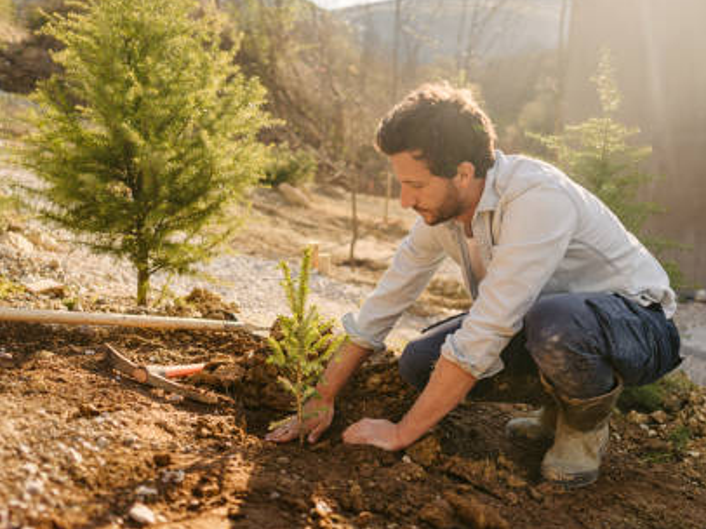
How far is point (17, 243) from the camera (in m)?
5.387
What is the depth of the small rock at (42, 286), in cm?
394.8
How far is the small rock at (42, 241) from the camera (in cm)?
601.6
